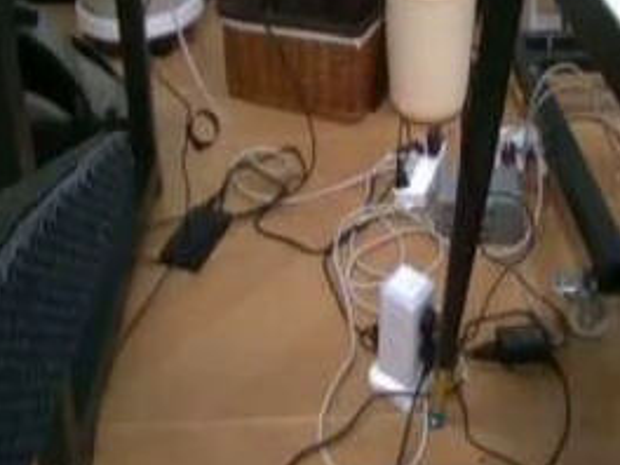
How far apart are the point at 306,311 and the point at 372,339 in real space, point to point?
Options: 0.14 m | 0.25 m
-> 0.14 m
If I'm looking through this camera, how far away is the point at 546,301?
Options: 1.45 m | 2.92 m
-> 1.45 m
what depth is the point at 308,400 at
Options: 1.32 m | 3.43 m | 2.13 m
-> 1.32 m
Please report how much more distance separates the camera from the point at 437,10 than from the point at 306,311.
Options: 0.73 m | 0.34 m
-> 0.34 m
